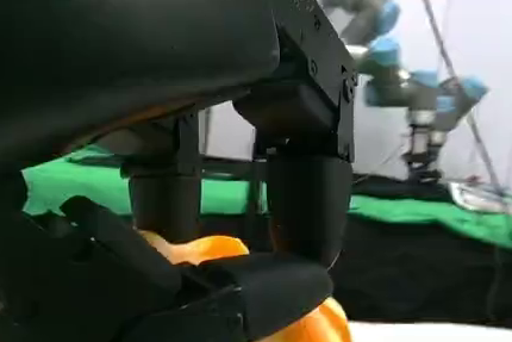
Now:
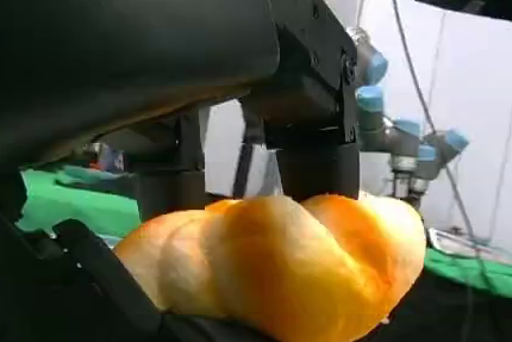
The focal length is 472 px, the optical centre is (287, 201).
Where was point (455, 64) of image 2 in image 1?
[468, 5]
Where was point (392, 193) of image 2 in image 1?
[410, 150]
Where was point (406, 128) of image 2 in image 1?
[423, 79]
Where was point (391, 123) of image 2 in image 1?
[407, 75]
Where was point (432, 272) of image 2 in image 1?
[458, 234]
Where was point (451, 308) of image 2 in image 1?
[480, 268]
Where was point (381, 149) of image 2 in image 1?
[398, 103]
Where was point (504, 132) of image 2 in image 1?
out of view
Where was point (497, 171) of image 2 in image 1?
out of view
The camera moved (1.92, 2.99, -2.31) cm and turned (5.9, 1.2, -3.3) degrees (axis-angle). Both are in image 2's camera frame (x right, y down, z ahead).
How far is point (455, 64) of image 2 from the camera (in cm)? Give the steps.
Same point in image 1: (468, 5)
Lens distortion: small
Corrected for the turn = (468, 5) rotated by (-5.9, -1.2, 3.3) degrees = (460, 71)
Shift in y = 71 - 64 = 7 px, too small to triangulate
Estimated depth ~ 206.6 cm
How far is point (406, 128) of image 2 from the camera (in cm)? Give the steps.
Same point in image 1: (423, 79)
Lens distortion: small
Corrected for the turn = (423, 79) rotated by (-5.9, -1.2, 3.3) degrees = (415, 138)
Shift in y = 138 - 128 = 10 px
Pixels from centre = 138 - 201 = -63 px
Depth = (focal length * move down - pixels from centre * move ahead) / shift = (472 * 2.99 - (-63) * (-2.31)) / 10 = (1411.28 - 145.53) / 10 = 1265.75 / 10 = 126.6 cm
